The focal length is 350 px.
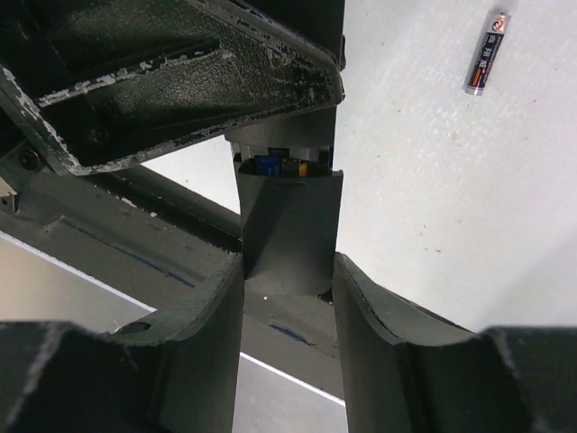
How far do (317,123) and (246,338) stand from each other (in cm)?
30.7

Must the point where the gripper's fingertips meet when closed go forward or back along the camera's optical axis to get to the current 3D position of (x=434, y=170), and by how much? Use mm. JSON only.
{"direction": "forward", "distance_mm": 93}

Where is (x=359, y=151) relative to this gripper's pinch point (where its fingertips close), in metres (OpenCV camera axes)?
(0.048, -0.064, 0.098)

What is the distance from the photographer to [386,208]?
0.872 ft

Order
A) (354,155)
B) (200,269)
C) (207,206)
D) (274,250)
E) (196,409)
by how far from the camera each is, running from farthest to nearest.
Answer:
(200,269), (207,206), (354,155), (274,250), (196,409)

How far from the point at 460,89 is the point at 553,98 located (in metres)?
0.052

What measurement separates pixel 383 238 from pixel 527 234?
0.101 meters

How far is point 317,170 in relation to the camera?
0.127 m

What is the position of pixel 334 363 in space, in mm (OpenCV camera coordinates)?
(43, 149, 360)

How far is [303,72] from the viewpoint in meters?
0.094

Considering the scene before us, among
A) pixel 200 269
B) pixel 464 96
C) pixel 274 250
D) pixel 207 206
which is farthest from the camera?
pixel 200 269

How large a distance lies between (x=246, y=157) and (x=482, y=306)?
0.257m

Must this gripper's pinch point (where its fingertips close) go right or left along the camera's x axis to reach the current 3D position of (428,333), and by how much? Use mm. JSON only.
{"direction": "right", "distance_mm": 27}

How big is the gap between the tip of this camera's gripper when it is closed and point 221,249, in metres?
0.182

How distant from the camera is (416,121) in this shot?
9.03 inches

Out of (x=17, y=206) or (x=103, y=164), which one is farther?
(x=17, y=206)

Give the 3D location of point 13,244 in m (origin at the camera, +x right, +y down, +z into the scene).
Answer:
(-0.307, 0.029, 0.385)

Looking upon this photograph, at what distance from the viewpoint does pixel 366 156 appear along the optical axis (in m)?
0.249

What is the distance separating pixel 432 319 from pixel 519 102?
194 mm

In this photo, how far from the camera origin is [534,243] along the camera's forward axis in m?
0.252

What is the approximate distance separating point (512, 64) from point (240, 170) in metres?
0.179

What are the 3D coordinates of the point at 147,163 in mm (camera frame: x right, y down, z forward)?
(-122, -46, 295)

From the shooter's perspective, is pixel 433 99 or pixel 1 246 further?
pixel 1 246

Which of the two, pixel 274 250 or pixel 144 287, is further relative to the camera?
pixel 144 287

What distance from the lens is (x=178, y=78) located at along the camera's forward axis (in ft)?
0.320

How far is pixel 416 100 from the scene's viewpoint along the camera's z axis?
8.78 inches

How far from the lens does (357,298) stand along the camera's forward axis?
93 millimetres
